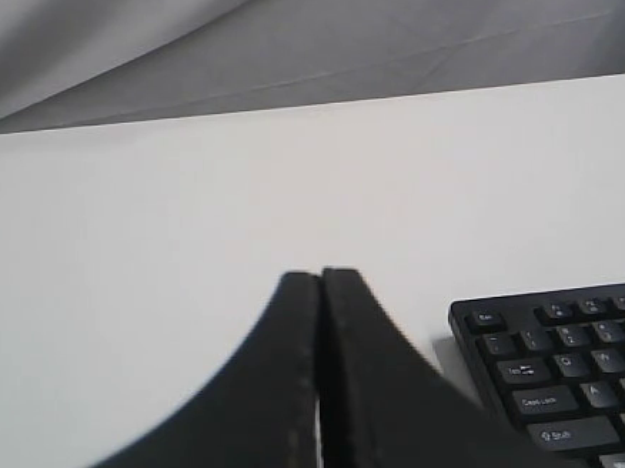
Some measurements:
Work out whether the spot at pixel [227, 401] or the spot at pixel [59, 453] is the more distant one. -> Looks like the spot at pixel [59, 453].
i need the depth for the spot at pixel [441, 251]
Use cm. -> Roughly 45.8 centimetres from the viewpoint.
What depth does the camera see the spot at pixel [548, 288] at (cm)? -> Maybe 42.8 centimetres.
